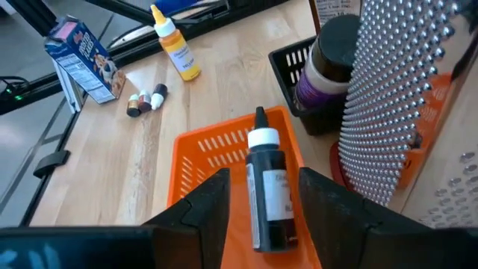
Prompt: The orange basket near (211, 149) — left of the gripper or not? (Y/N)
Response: Y.

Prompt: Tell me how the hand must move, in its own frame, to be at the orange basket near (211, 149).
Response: 4.0 cm left, 4.4 cm down, 13.3 cm forward.

